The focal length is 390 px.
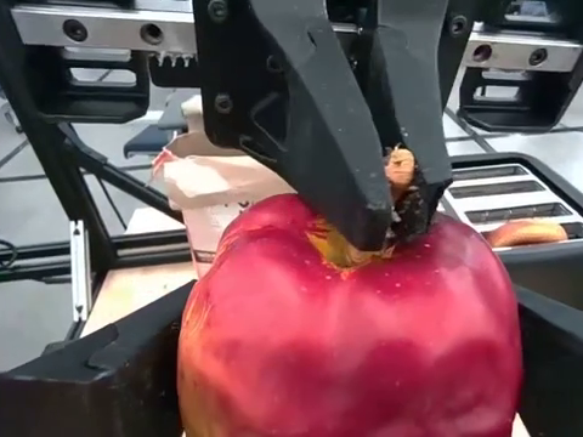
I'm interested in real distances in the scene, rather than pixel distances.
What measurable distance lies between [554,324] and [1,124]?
4.549 metres

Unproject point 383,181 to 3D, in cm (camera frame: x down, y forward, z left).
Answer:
(-0.7, 7.1, -1.7)

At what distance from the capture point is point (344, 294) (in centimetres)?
6.9

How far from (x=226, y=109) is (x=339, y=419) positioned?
0.317ft

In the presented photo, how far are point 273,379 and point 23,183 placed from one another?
3263 millimetres

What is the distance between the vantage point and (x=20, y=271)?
2.272 ft

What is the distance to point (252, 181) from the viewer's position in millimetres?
343

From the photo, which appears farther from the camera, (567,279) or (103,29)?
(567,279)

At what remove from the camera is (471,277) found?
2.85 inches

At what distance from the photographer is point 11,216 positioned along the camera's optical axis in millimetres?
2424

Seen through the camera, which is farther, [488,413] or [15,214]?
[15,214]

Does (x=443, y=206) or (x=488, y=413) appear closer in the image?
(x=488, y=413)

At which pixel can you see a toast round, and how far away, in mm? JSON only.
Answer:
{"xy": [531, 231], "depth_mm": 435}

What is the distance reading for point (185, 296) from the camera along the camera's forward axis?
9.1 cm

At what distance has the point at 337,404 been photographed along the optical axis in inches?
2.47

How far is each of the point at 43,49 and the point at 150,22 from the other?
3.4cm

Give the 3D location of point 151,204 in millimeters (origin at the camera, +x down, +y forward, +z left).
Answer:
(-21, 624, 216)

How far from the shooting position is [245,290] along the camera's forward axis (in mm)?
71
